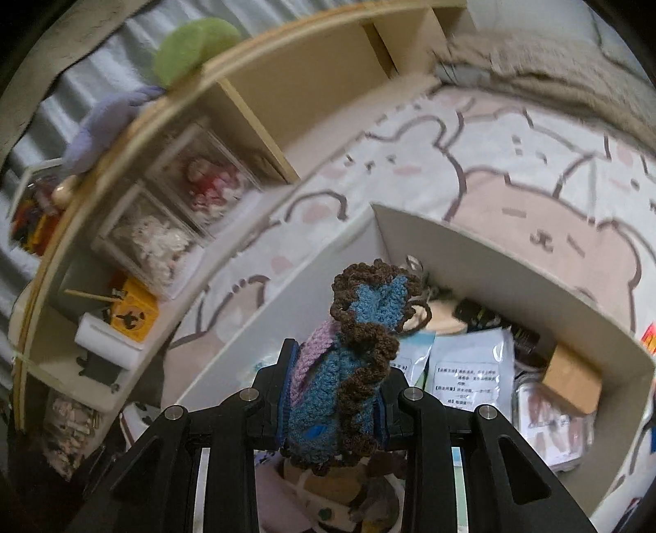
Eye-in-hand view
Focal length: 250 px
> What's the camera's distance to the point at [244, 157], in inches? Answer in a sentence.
Along the camera's viewing axis, the point at [244, 157] is 17.4 in out.
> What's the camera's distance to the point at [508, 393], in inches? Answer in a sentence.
Along the camera's viewing axis, the point at [508, 393] is 4.7 in out.
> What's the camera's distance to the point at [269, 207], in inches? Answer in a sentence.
Along the camera's viewing axis, the point at [269, 207] is 17.2 in out.
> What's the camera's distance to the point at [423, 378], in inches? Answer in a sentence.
Along the camera's viewing axis, the point at [423, 378] is 6.2 in out.
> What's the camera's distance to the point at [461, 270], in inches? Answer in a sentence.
Along the camera's viewing axis, the point at [461, 270] is 6.7 in out.
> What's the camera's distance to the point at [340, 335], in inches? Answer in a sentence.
Along the camera's viewing axis, the point at [340, 335] is 3.7 in out.
